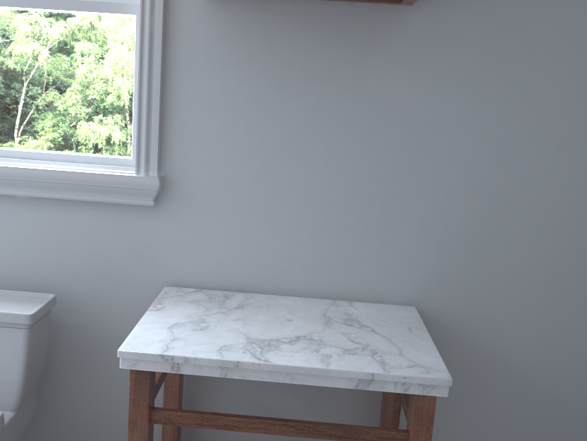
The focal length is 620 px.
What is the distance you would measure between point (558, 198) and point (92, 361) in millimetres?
1634

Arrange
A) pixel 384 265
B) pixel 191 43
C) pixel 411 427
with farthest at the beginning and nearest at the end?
pixel 384 265 → pixel 191 43 → pixel 411 427

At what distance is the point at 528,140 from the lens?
1971 millimetres

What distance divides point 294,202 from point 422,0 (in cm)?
74

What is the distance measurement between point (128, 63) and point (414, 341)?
43.0ft

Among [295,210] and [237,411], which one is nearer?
[295,210]

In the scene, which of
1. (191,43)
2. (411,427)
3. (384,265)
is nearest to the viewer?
(411,427)

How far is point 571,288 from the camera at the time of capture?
6.76 ft

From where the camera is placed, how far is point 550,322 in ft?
6.84

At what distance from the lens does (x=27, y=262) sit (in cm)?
208

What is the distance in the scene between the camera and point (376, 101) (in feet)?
6.42

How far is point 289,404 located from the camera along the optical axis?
85.0 inches

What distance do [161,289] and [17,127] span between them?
1251 cm

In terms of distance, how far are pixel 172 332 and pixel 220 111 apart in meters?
0.72

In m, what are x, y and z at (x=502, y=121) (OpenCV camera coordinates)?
(0.65, -0.31, 1.96)

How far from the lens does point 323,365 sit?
1562 millimetres

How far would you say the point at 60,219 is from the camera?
205 centimetres

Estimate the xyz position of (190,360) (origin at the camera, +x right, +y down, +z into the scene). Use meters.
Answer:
(-0.25, 0.34, 1.55)

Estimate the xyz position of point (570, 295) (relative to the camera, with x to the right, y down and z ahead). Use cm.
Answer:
(90, 24, 207)

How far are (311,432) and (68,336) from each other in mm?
975

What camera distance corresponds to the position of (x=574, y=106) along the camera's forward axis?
6.40 feet

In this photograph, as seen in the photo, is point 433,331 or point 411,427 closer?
point 411,427

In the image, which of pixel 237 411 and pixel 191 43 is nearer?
pixel 191 43
